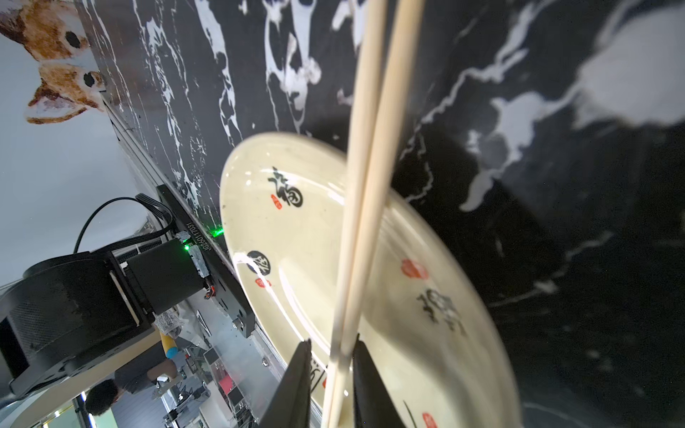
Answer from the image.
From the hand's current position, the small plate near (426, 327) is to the right.
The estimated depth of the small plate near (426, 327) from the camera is 8 cm.
